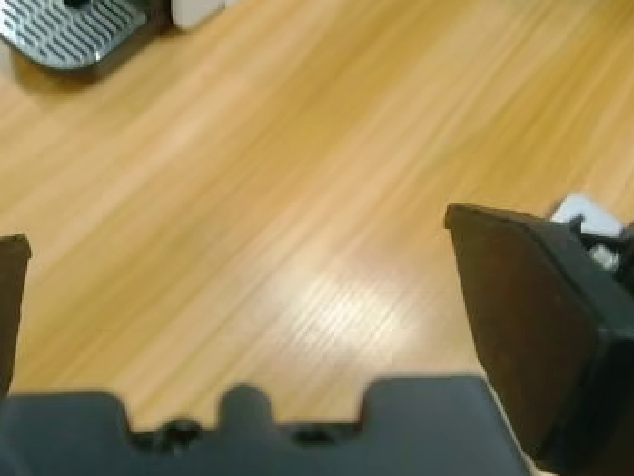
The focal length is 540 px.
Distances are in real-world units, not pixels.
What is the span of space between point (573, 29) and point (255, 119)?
277mm

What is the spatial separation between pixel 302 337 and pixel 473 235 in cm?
21.8

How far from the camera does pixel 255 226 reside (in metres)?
0.34

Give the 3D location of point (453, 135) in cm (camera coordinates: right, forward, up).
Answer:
(9.4, 40.7, 7.2)

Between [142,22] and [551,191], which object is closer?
[142,22]

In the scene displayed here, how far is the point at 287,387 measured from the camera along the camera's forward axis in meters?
0.31

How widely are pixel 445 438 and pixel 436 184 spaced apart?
13.59 inches

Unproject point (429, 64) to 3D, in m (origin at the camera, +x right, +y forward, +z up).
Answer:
(0.081, 0.427, 0.127)

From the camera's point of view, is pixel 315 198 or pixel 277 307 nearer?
pixel 277 307

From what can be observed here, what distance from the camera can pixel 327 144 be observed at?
378 millimetres

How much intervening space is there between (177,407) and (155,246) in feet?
0.32

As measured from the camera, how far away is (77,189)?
0.32 meters

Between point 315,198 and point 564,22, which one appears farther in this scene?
point 564,22

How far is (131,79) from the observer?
35.8 centimetres

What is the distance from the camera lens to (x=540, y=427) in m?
0.09

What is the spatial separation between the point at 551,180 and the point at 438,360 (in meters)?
0.16

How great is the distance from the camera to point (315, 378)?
0.31 meters

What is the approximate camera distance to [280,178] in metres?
0.36

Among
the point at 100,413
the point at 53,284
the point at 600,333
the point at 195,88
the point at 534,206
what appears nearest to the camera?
the point at 100,413

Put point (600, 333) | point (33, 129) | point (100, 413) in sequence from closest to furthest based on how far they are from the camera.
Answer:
1. point (100, 413)
2. point (600, 333)
3. point (33, 129)

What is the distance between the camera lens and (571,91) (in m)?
0.45

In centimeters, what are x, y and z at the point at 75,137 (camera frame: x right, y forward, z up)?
(-15.4, 33.1, 6.5)

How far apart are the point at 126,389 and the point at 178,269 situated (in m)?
0.08
